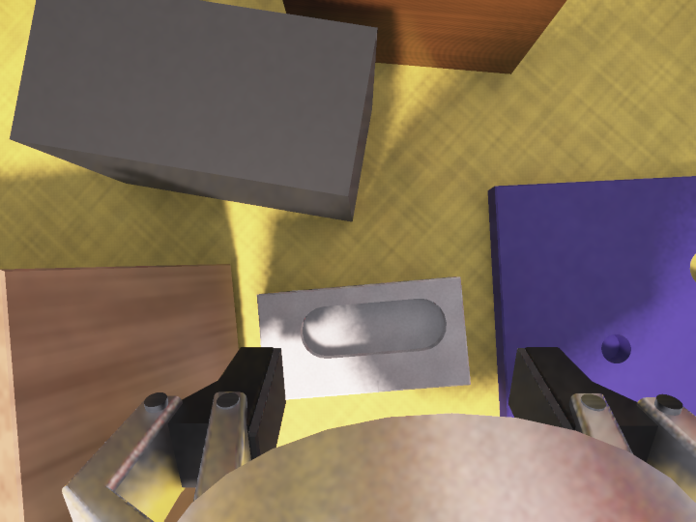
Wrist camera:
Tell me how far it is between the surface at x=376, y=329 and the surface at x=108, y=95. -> 10.0 cm
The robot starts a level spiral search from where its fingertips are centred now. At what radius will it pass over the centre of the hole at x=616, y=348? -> 7.2 cm
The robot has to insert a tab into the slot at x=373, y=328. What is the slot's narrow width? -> 1.7 cm
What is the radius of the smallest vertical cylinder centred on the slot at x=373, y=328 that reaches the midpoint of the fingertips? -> 1.1 cm
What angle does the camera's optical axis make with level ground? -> 88 deg
